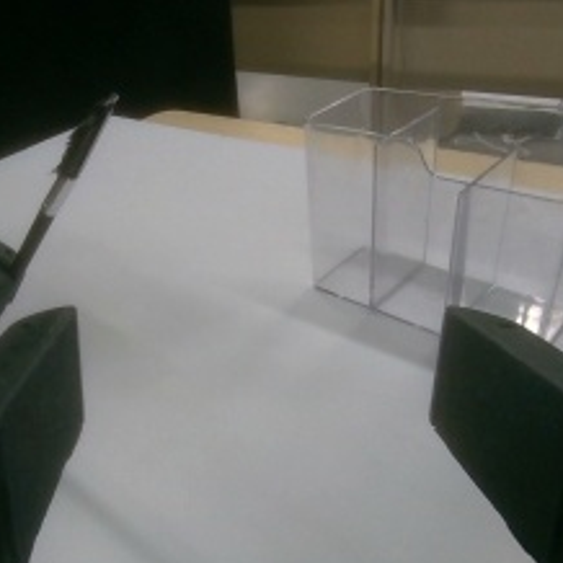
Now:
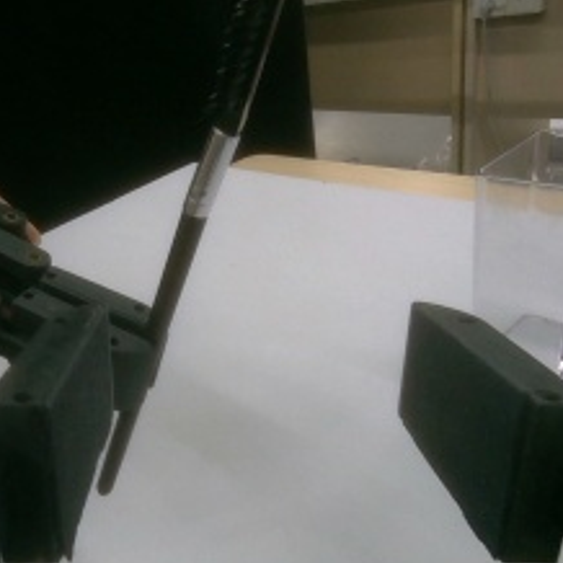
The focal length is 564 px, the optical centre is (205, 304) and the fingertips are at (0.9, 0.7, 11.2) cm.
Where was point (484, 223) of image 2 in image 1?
[314, 166]
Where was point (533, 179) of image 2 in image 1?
[362, 129]
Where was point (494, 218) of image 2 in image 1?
[323, 162]
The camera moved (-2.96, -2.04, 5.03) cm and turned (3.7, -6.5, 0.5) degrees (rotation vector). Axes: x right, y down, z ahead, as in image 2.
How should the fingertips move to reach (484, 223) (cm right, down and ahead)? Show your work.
In image 1: (314, 166)
Lens distortion: small
Without the rotation = (314, 166) rotated by (-3.7, 6.5, -0.5) degrees = (379, 199)
Shift in x = 379 - 484 = -105 px
Pixels from centre = 379 - 205 = 174 px
Depth = (focal length * move right - pixels from centre * move ahead) / shift = (564 * (-2.96) - 174 * 5.03) / (-105) = (-1669.44 - 875.22) / (-105) = -2544.66 / (-105) = 24.2 cm
Right of the camera = (x - centre x) * depth / focal length = (484 - 205) * 24.2 / 564 = 12.0 cm
Down from the camera = (y - centre y) * depth / focal length = (223 - 304) * 24.2 / 564 = -3.5 cm
Offset = (right, down, depth) - fingertips = (12.0, -3.5, 24.2) - (0.9, 0.7, 11.2) = (11.1, -4.2, 13.0) cm
Is that point where the fingertips would close? no
